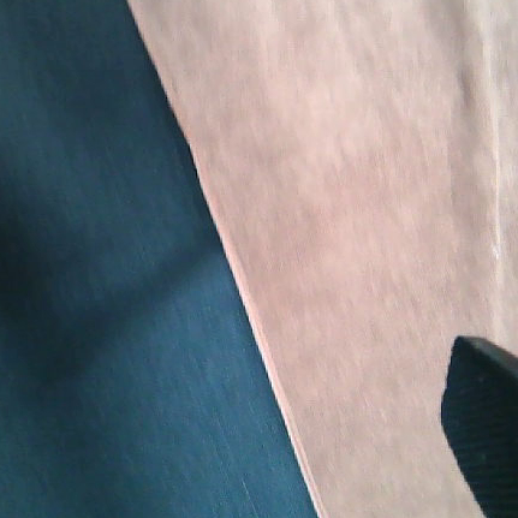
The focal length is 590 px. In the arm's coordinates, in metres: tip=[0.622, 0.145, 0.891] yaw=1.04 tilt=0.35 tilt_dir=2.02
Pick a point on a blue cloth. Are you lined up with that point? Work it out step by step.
Blue cloth: pixel (21, 209)
Going straight down, the gripper lands at: (141, 267)
Error right in the picture ≈ -0.054 m
Error up in the picture ≈ 0.026 m
Picture right, in the arm's axes = (cos(yaw), sin(yaw)) = (cos(1.04), sin(1.04)) = (0.506, 0.862)
Picture up, in the arm's axes = (-sin(yaw), cos(yaw)) = (-0.862, 0.506)
Move = error right × picture right + error up × picture up = -0.054 × (0.506, 0.862) + 0.026 × (-0.862, 0.506) = (-0.050, -0.033) m
Goal = tip + move = (0.622, 0.145) + (-0.050, -0.033) = (0.572, 0.112) m
Length of the move = √((-0.050)² + (-0.033)²) = 0.060 m
Lined up (within 0.02 m)? 0.060 ≥ 0.02, so no
